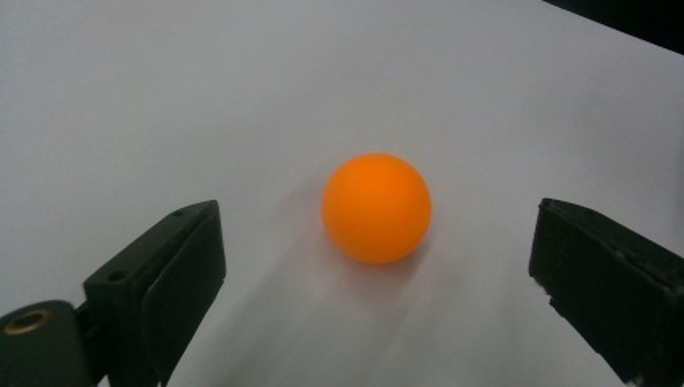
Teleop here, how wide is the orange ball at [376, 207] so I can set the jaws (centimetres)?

3.8 cm or so.

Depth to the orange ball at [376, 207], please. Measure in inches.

I'd say 4.5 in.

